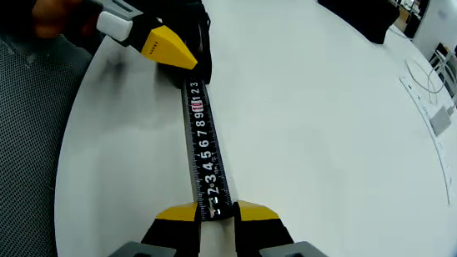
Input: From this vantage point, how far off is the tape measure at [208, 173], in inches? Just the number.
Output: 4.9
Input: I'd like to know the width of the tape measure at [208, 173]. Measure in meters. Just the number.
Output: 0.024
